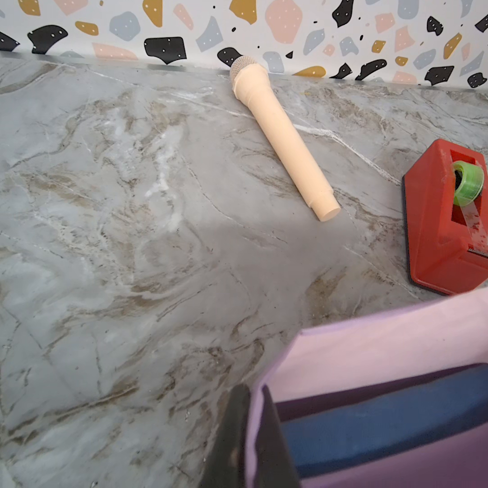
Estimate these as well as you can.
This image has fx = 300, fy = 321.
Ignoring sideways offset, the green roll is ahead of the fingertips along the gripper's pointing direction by twenty-three centimetres.
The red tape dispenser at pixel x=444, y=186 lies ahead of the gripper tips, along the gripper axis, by twenty-three centimetres.
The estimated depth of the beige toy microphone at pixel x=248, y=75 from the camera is thirty-eight centimetres.
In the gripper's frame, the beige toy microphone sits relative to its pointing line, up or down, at eight centimetres up.
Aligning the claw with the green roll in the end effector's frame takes twenty-two centimetres right and zero centimetres up.
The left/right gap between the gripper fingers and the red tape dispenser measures twenty centimetres right.
